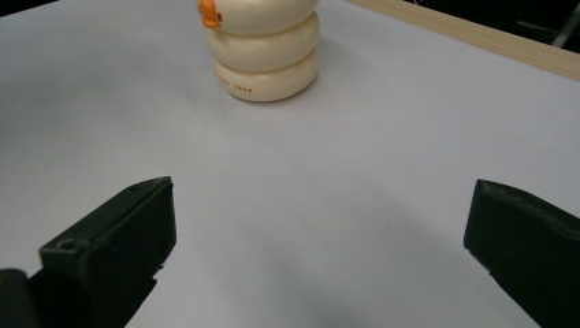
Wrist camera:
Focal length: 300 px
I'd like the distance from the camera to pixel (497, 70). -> approx. 28.5 centimetres
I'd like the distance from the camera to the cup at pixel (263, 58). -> approx. 23.9 centimetres
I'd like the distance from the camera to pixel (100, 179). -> approx. 23.5 centimetres
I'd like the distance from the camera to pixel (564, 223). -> approx. 6.2 centimetres
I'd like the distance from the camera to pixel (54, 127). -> approx. 28.1 centimetres
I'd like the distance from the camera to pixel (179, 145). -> approx. 25.2 centimetres
